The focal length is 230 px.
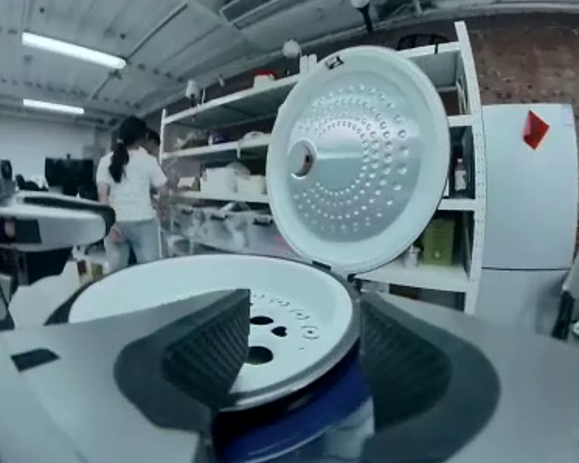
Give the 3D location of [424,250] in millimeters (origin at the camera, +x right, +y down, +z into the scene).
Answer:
(793, 140, 1283)

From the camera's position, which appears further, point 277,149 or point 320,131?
point 277,149

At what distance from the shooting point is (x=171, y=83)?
9.906ft

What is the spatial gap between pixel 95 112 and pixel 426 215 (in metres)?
5.839

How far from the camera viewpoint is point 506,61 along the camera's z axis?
0.987 meters

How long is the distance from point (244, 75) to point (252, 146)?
1.365m

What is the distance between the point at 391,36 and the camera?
1.403m

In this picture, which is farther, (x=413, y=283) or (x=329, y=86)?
(x=413, y=283)

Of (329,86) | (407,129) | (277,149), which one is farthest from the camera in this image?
(277,149)

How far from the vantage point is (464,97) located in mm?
1176

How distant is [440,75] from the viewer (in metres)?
1.088

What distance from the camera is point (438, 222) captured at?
1.210 metres

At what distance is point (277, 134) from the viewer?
33.3cm

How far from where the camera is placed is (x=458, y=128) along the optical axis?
0.935m

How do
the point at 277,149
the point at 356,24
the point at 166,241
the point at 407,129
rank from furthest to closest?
the point at 166,241 → the point at 356,24 → the point at 277,149 → the point at 407,129

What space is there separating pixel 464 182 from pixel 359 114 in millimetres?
1177

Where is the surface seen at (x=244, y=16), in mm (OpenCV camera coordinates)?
(-409, -1730, 1402)

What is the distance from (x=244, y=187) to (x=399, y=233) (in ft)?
5.494

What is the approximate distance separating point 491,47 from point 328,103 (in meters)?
1.976

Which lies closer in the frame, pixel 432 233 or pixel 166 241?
pixel 432 233

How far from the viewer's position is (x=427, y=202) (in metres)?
0.177

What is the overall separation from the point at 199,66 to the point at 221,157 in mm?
1693

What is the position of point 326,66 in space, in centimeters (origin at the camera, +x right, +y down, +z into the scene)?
(4.6, -20.7, 24.5)
